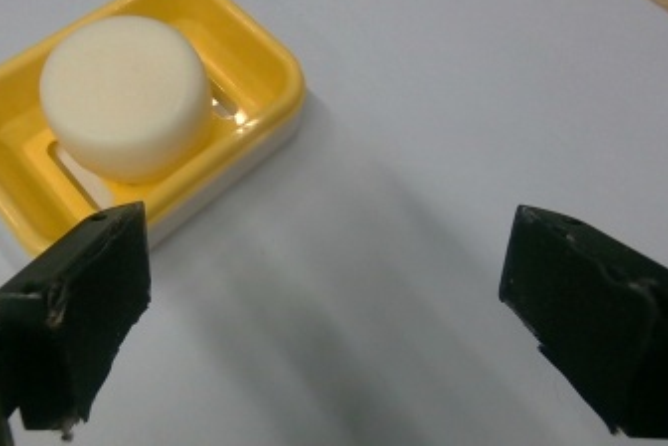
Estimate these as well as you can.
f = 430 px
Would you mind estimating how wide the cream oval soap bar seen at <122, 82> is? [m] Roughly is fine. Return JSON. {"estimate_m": 0.06}
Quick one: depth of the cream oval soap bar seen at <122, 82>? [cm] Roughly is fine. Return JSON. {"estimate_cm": 16}
